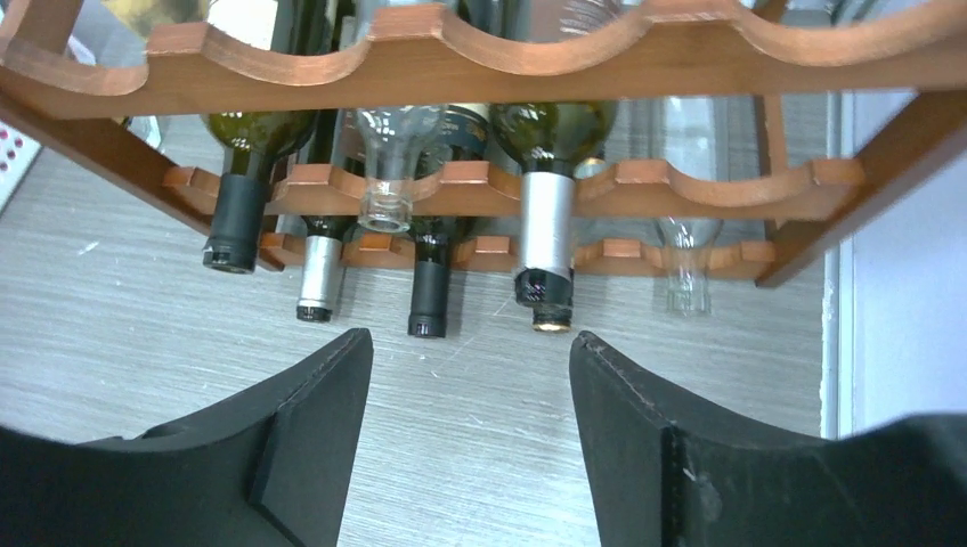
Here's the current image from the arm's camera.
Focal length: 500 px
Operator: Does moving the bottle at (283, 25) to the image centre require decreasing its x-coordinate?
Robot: no
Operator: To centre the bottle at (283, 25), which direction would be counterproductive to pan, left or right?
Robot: right
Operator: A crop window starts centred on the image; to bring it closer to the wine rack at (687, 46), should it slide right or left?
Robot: right
